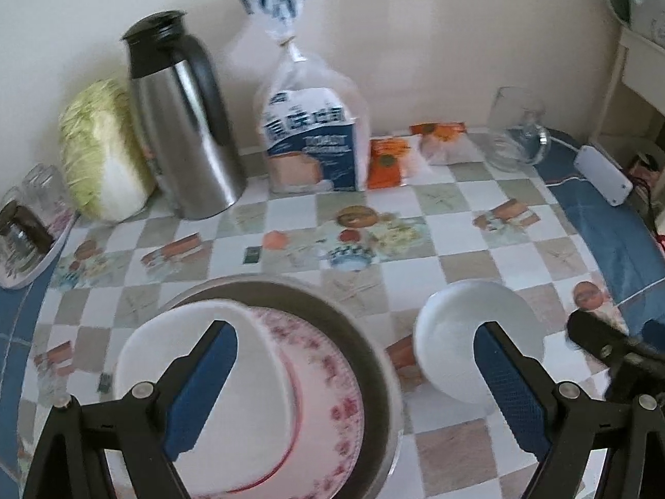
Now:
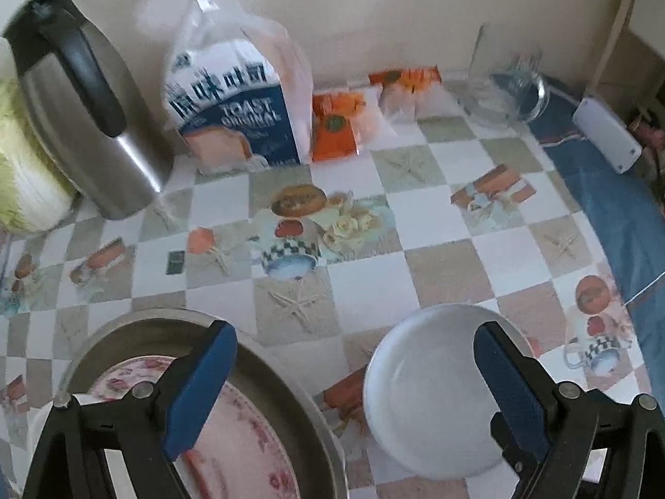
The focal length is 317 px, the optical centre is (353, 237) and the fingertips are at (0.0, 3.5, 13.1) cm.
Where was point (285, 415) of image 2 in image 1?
[355, 352]
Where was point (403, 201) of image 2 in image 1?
[437, 221]
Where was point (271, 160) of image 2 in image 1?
[336, 185]
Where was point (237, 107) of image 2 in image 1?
[317, 139]
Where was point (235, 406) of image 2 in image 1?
[312, 348]
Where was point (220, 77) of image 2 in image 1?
[309, 113]
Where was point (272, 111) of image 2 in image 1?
[344, 144]
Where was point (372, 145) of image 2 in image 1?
[413, 180]
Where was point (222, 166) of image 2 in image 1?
[294, 186]
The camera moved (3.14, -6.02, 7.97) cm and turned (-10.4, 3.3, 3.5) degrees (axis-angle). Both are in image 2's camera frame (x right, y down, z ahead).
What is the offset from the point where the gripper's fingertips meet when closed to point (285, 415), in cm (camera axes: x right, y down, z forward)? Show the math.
Same point in image 1: (355, 352)
Lens distortion: too large to triangulate
Estimated depth ≈ 16.2 cm
Right of the camera ≈ -4.0 cm
Down from the camera ≈ 10.4 cm
From the fingertips = (right, down, depth) - fingertips = (-4.0, 10.4, 16.2) - (0.0, 3.5, 13.1) = (-4.0, 6.9, 3.1) cm
Is that point where the fingertips would close? no
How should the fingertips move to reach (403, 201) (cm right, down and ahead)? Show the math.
Same point in image 1: (437, 221)
Lens distortion: small
Corrected for the turn = (437, 221) rotated by (10.4, -3.3, -3.5) degrees = (417, 158)
Parallax in y = 158 - 201 = -43 px
Pixels from centre = 158 - 237 = -79 px
Depth = (focal length · move down - pixels from centre · move ahead) / parallax = (317 · (-6.02) - (-79) · 7.97) / (-43) = (-1908.34 - (-629.63)) / (-43) = -1278.71 / (-43) = 29.7 cm
Right of the camera = (x - centre x) · depth / focal length = (403 - 353) · 29.7 / 317 = 4.7 cm
Down from the camera = (y - centre y) · depth / focal length = (201 - 237) · 29.7 / 317 = -3.4 cm
From the fingertips = (right, down, depth) - fingertips = (4.7, -3.4, 29.7) - (0.0, 3.5, 13.1) = (4.7, -6.9, 16.6) cm
Is that point where the fingertips would close? no
